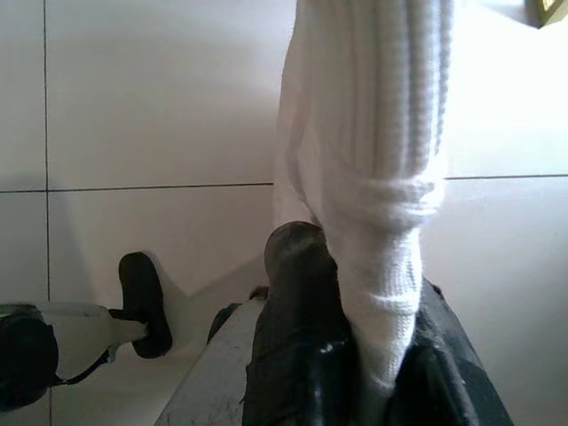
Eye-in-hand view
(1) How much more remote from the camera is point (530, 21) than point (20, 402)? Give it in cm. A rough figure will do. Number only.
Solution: 31
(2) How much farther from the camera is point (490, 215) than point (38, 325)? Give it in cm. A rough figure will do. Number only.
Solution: 30
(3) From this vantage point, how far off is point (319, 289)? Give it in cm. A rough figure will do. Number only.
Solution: 6
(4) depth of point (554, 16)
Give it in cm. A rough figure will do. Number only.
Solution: 60
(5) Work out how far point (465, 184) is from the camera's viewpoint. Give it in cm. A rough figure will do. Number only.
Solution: 63
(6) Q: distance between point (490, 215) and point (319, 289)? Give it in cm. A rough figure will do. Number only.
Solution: 68
